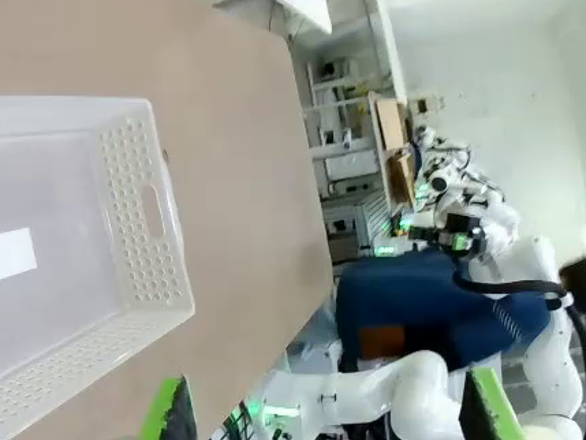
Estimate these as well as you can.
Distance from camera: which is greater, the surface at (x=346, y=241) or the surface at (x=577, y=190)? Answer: the surface at (x=577, y=190)
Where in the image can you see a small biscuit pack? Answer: I can't spot any small biscuit pack.
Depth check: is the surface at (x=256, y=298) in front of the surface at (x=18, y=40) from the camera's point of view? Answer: no
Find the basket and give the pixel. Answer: (x=15, y=267)
